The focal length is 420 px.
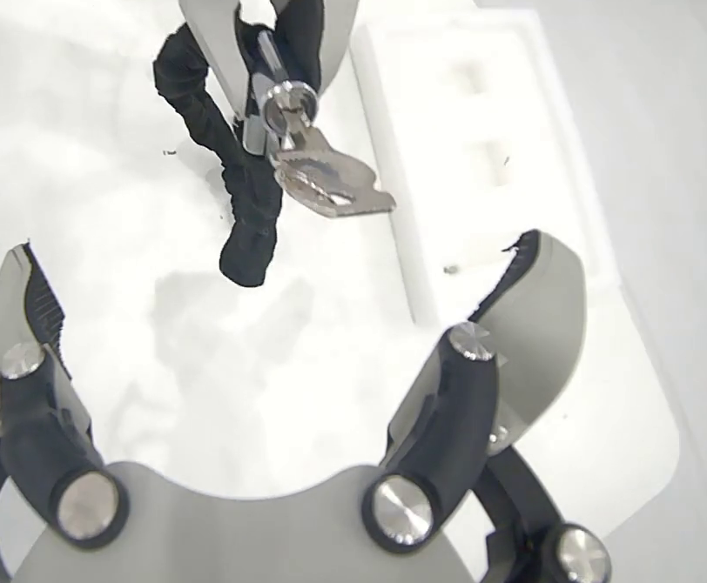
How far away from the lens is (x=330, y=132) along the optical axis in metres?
0.409

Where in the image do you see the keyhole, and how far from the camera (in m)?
(286, 106), 0.128 m

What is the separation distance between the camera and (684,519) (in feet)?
4.574

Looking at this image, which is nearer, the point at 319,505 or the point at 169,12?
the point at 319,505

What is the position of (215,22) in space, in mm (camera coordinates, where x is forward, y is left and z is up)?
(121, 45, 90)

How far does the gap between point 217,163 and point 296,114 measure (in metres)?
0.269

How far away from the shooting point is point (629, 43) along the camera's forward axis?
138.7 cm

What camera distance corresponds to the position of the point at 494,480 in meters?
0.093

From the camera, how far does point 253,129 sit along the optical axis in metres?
0.139

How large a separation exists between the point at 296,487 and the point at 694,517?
1527 millimetres

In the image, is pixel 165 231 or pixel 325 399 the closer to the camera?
pixel 165 231

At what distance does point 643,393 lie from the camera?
1.746 feet

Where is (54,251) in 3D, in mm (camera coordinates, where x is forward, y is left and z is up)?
(318, 259, 31)

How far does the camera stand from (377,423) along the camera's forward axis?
1.382ft

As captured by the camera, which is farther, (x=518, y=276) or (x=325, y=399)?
(x=325, y=399)

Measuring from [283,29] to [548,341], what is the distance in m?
0.127

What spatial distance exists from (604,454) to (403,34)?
1.603ft

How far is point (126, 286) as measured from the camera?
0.341m
